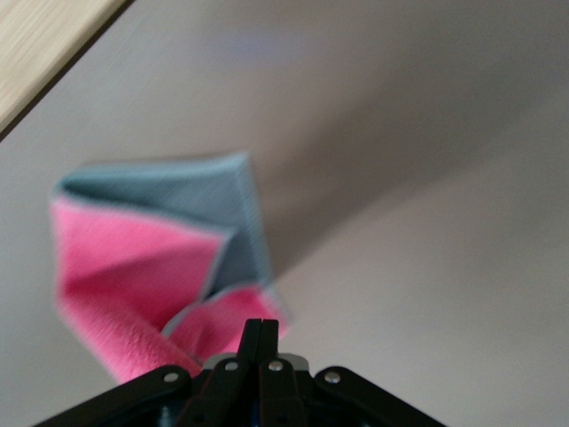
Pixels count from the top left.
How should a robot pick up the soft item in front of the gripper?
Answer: Pinch a raised fold and lift slowly so that it doesn't slip out or drag along.
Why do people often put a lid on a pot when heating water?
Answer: A lid keeps the heat in, so the water boils sooner and uses less energy.
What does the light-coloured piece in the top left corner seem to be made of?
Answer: It seems to be made of pale wood or something with a wood-grain finish.
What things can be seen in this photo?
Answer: A folded cloth, a black gripper, a grey surface and a pale wooden edge.
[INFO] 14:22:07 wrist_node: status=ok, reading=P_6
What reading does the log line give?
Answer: The log line gives a reading of P_6.
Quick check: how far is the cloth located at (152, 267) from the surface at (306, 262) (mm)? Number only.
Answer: 107
